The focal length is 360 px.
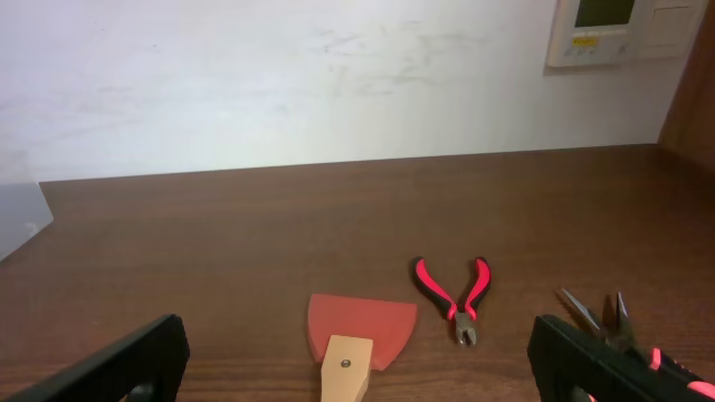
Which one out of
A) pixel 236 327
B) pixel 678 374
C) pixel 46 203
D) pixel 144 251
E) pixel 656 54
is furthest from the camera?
pixel 656 54

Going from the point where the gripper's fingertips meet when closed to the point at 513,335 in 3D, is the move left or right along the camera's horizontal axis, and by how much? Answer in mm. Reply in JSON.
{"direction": "right", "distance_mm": 132}

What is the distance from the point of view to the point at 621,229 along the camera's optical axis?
0.419 meters

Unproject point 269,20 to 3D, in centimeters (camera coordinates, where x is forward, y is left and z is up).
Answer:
(52.6, 12.3, 26.2)

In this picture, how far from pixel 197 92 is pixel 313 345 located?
0.452 meters

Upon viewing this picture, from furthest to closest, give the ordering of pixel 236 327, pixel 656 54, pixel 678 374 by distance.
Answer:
pixel 656 54, pixel 236 327, pixel 678 374

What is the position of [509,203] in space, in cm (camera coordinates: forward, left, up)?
(48.2, -20.7, -0.5)

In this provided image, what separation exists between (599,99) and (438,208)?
0.372 metres

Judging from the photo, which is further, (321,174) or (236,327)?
(321,174)

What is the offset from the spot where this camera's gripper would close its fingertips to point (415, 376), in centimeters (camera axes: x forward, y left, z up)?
(17.5, -4.6, -9.8)

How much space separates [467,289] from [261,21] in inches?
18.07

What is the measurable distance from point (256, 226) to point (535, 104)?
491mm

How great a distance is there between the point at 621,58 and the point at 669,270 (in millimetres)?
381

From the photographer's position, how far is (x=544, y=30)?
54.9 centimetres

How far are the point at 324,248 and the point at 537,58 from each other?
0.454 m

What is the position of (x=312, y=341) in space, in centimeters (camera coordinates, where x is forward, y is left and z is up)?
(29.5, 3.4, -11.5)

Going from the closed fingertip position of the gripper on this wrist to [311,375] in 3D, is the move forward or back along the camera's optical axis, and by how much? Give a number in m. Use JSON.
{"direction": "forward", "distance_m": 0.181}

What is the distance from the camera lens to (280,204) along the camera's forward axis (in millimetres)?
512

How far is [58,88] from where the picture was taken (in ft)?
1.818

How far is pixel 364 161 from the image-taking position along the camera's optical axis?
2.068ft

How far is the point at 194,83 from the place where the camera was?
0.561m

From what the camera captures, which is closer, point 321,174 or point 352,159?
point 321,174

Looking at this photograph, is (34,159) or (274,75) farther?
(34,159)

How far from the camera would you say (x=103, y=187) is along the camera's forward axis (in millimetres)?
589

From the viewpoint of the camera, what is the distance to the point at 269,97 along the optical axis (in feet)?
1.895

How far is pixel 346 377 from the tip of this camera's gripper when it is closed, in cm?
18.3

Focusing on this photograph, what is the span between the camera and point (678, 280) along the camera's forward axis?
34.3 cm
